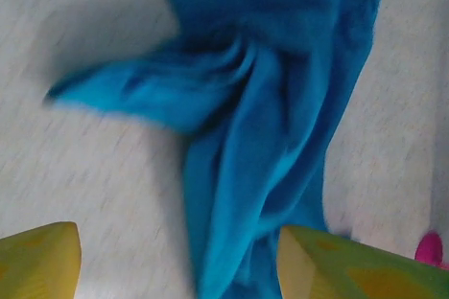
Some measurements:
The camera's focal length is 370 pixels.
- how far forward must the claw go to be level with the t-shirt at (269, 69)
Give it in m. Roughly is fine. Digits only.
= 0.15
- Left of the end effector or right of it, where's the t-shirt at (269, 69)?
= right
